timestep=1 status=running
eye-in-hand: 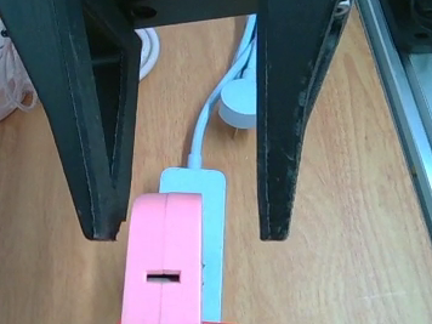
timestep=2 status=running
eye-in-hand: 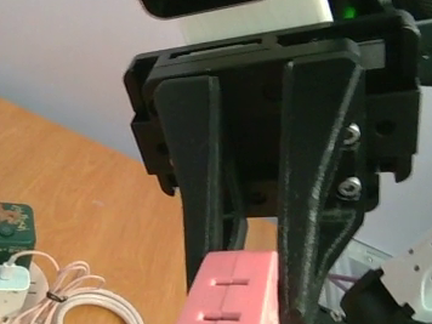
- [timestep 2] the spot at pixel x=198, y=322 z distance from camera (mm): 87
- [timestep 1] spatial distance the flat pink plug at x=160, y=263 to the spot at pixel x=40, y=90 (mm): 48
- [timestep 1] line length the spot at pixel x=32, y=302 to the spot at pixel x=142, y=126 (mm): 155
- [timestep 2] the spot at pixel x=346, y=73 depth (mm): 143
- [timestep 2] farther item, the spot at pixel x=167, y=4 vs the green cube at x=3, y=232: green cube at x=3, y=232
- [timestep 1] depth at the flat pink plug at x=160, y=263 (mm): 101
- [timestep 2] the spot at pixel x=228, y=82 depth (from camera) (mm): 160
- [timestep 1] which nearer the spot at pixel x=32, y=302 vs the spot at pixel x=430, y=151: spot at pixel x=32, y=302
